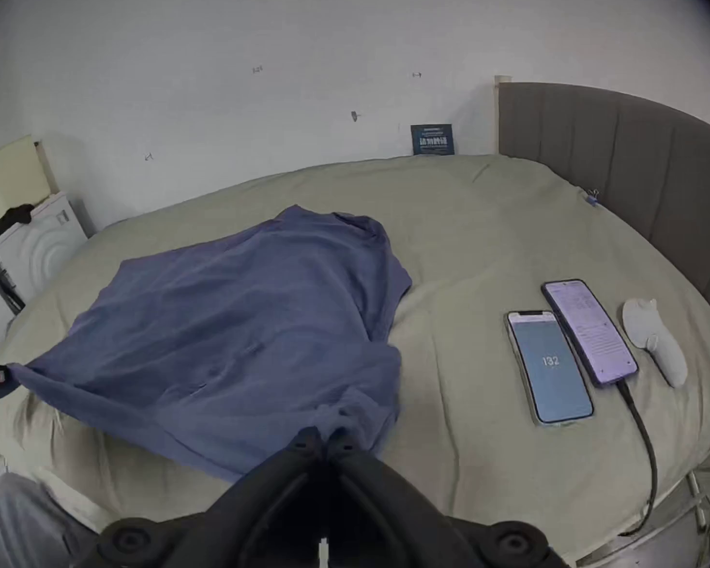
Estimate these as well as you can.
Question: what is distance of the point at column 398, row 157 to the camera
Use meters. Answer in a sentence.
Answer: The point at column 398, row 157 is at a depth of 1.037 meters.

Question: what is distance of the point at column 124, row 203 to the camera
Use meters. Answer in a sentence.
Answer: The point at column 124, row 203 is at a depth of 1.104 meters.

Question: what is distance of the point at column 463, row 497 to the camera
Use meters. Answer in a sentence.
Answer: The point at column 463, row 497 is at a depth of 0.154 meters.

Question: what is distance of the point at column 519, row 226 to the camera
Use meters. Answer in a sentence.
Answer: The point at column 519, row 226 is at a depth of 0.434 meters.

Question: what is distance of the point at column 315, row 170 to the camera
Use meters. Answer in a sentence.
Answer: The point at column 315, row 170 is at a depth of 0.979 meters.

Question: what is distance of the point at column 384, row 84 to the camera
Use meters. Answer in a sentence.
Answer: The point at column 384, row 84 is at a depth of 0.911 meters.

